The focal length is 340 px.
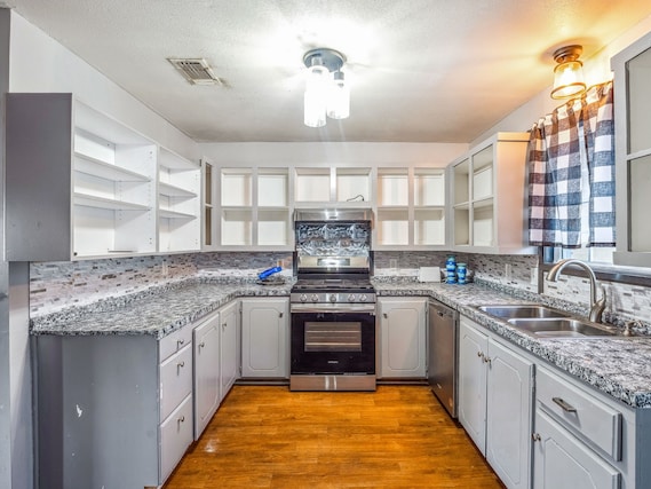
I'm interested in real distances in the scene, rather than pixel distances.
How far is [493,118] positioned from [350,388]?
2.70m

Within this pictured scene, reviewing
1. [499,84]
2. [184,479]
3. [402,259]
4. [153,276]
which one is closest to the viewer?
[184,479]

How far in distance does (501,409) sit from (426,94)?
209cm

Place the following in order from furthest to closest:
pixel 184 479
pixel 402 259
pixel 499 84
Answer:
1. pixel 402 259
2. pixel 499 84
3. pixel 184 479

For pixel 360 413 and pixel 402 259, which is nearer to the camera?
pixel 360 413

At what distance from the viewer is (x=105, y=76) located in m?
2.21

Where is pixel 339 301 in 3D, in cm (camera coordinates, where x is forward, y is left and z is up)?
(300, -12, -51)

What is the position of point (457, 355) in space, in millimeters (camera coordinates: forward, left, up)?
(2391, -938, -791)

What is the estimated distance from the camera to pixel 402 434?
7.66 ft

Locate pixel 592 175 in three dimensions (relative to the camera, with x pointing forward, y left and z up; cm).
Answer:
(173, -138, 35)

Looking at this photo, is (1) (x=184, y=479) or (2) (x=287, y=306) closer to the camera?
(1) (x=184, y=479)

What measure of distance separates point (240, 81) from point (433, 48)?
1.23 metres

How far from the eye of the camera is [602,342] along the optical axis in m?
1.46

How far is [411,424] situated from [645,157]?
2.11 meters

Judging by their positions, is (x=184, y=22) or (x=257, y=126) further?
(x=257, y=126)

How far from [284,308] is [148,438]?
1.54 meters

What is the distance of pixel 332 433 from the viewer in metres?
2.35

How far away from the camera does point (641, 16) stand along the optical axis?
160 cm

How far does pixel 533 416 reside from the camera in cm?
150

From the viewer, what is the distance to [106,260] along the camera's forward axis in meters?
2.30

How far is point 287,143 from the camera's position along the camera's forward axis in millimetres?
3674

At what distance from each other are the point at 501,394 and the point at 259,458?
1481 millimetres

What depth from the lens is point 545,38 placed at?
1.76 m
